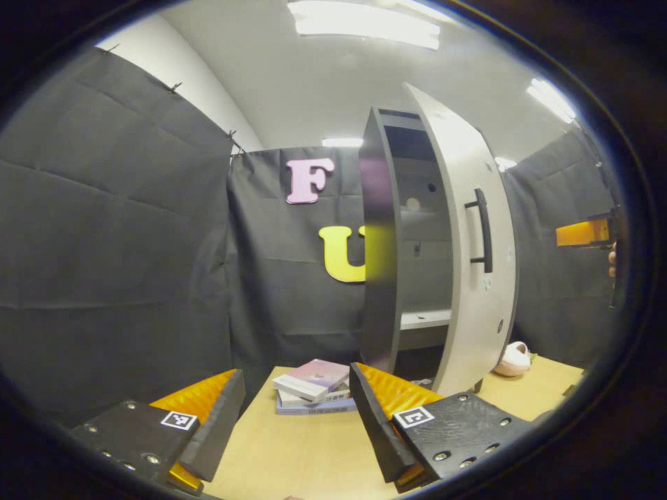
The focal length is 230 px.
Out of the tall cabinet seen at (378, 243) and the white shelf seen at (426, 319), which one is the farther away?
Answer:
The tall cabinet.
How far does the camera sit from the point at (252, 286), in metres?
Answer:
~1.048 m.
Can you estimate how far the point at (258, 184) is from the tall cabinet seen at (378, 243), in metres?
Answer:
~0.948 m.
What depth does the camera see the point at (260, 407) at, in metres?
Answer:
~0.481 m.
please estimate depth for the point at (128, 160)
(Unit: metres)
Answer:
~0.457 m.
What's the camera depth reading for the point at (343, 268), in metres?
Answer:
~1.110 m.
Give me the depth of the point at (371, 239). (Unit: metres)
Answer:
~0.725 m.
